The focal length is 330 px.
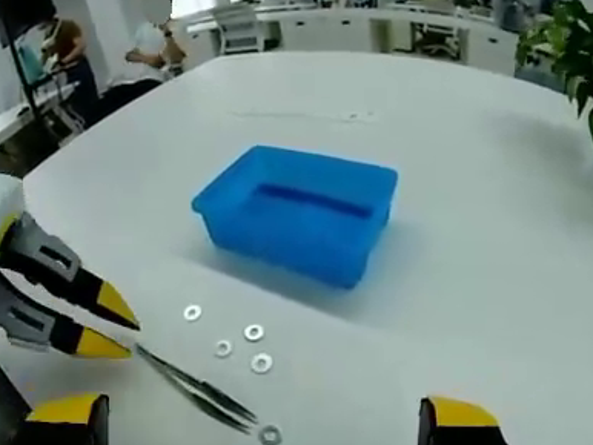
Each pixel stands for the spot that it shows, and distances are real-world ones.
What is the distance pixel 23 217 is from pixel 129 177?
0.306m

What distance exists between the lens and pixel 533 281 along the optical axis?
25.1 centimetres

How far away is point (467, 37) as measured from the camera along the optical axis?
6.137 ft

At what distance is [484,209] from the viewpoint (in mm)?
333

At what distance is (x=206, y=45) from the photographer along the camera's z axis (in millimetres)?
2595

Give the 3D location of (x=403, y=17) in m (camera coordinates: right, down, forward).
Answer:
(0.880, -1.612, 2.092)

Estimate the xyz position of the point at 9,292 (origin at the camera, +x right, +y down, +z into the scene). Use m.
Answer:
(-0.190, 0.044, 0.150)

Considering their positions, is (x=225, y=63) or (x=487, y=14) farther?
(x=487, y=14)

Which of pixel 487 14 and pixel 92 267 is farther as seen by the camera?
pixel 487 14

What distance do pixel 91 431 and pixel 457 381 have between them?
0.748 feet

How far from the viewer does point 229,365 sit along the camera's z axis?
0.737ft

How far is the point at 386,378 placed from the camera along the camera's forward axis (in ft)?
0.681

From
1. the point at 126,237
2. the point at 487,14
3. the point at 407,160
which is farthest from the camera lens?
the point at 487,14

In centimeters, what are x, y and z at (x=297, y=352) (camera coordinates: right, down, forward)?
(0.2, 9.7, 23.1)

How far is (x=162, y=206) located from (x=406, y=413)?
35.6cm

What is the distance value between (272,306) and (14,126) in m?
2.091

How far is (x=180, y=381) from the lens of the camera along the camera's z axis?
0.704 feet

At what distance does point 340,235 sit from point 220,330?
145 millimetres

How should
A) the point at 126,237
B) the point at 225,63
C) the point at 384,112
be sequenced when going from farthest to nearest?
1. the point at 225,63
2. the point at 384,112
3. the point at 126,237

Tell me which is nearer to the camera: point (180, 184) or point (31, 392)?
point (31, 392)

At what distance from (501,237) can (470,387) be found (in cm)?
17.5

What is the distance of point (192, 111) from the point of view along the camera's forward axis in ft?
2.132

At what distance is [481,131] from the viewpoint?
47.9 cm
